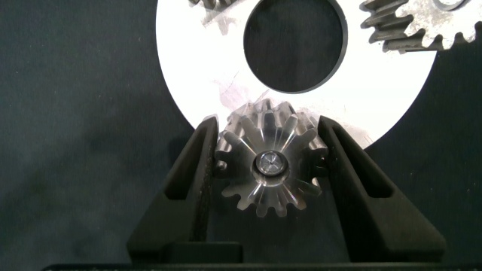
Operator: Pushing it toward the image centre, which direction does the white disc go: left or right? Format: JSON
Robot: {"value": "left"}
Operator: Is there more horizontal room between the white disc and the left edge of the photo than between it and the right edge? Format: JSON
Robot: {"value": "yes"}
